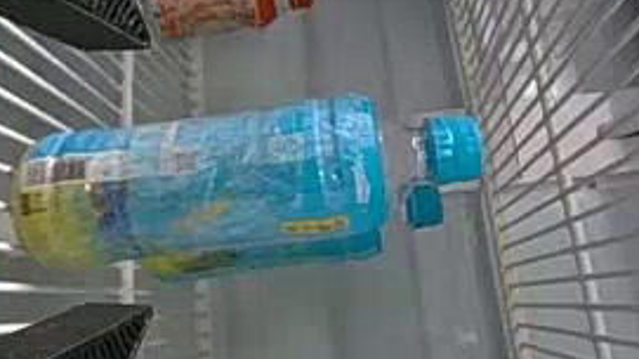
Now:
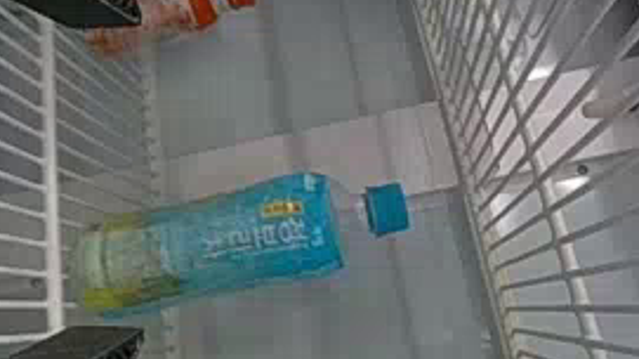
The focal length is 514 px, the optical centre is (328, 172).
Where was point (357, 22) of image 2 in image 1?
[395, 27]
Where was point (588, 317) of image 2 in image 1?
[596, 315]
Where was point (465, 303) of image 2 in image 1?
[474, 297]
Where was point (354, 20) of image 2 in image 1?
[393, 25]
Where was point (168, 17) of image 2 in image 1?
[235, 13]
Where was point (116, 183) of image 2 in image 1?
hidden
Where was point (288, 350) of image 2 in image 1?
[309, 326]
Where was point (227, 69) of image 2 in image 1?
[269, 60]
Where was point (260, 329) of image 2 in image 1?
[284, 305]
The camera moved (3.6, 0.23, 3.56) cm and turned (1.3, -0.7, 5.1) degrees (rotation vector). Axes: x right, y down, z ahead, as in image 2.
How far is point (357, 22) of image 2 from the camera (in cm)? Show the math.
In image 1: (395, 27)
Lens distortion: small
Without the rotation = (395, 27) rotated by (-1.3, 0.7, -5.1) degrees = (388, 34)
Parallax in x = 388 - 357 = 31 px
Pixels from centre = 388 - 328 = 60 px
Depth = (focal length * move right - pixels from centre * move ahead) / parallax = (514 * 3.6 - 60 * 3.56) / 31 = (1850.4 - 213.6) / 31 = 1636.8 / 31 = 52.8 cm
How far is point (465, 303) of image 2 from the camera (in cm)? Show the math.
In image 1: (474, 297)
Lens distortion: small
Without the rotation = (474, 297) rotated by (-1.3, 0.7, -5.1) degrees = (493, 296)
Parallax in x = 493 - 465 = 28 px
Pixels from centre = 493 - 328 = 165 px
Depth = (focal length * move right - pixels from centre * move ahead) / parallax = (514 * 3.6 - 165 * 3.56) / 28 = (1850.4 - 587.4) / 28 = 1263 / 28 = 45.1 cm
